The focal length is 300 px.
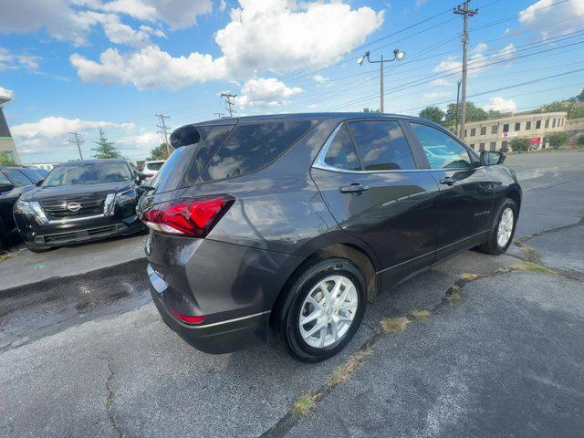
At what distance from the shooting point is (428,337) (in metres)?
2.43

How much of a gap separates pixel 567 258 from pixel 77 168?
848 centimetres

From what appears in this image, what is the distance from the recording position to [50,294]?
3701 mm

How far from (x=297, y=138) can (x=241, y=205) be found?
67 centimetres

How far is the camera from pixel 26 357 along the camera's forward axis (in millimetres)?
2494

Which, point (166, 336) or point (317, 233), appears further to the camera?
point (166, 336)

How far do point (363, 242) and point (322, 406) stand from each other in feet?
3.64

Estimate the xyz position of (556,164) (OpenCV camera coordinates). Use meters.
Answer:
(16.66, -3.42, 19.06)

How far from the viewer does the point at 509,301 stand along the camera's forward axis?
288cm

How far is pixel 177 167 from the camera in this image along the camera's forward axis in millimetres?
2084

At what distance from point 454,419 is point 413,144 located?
216cm

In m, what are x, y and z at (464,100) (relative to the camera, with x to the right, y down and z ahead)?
(11.98, -8.23, 21.05)

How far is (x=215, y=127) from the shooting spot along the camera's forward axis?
6.73ft

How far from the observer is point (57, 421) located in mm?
1837

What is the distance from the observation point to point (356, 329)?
237 centimetres

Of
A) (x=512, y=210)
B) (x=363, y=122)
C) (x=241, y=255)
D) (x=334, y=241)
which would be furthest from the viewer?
(x=512, y=210)

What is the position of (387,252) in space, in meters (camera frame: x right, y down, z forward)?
(0.77, 0.27, 2.45)

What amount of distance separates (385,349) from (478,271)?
6.47 ft

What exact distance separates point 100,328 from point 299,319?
2.06m

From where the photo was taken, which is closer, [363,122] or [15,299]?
[363,122]

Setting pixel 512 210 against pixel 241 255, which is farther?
pixel 512 210

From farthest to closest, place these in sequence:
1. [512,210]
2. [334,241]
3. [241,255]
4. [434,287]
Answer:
[512,210] → [434,287] → [334,241] → [241,255]

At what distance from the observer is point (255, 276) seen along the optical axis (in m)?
1.79
